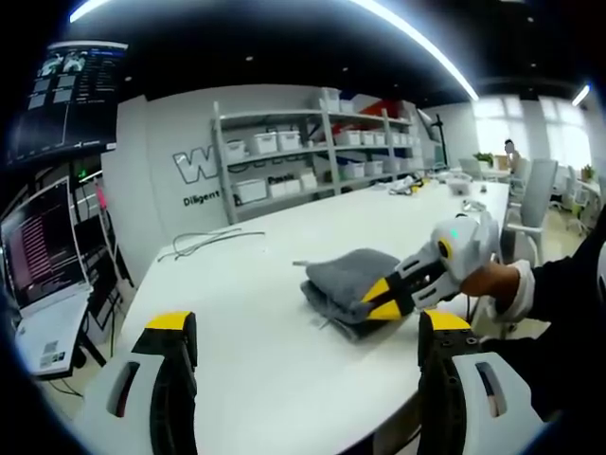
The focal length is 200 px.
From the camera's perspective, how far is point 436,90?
3684 mm

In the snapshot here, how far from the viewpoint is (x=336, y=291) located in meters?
0.291

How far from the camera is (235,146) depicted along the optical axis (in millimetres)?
2424

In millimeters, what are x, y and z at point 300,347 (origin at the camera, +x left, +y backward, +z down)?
(8, -261, 179)

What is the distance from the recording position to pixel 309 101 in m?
3.553

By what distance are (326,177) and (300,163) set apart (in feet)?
2.042

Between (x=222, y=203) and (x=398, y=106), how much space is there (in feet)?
18.107

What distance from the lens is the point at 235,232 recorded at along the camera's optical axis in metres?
1.011

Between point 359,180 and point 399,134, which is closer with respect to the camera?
point 359,180

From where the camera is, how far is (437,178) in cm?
150.7

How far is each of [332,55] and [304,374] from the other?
3.896 meters

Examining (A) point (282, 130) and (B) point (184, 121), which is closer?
(B) point (184, 121)

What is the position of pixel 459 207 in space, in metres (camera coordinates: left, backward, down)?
(-0.735, -0.753, -0.096)

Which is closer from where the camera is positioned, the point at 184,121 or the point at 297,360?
the point at 297,360

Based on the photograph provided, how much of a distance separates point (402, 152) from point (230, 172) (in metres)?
4.487

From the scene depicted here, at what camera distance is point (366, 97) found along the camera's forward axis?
14.337 feet

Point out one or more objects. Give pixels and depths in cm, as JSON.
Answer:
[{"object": "shelves", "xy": [313, 156], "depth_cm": 381.9}, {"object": "white table", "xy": [256, 351], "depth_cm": 26.1}, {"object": "towel", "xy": [353, 277], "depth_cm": 33.6}]

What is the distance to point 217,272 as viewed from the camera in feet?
1.865
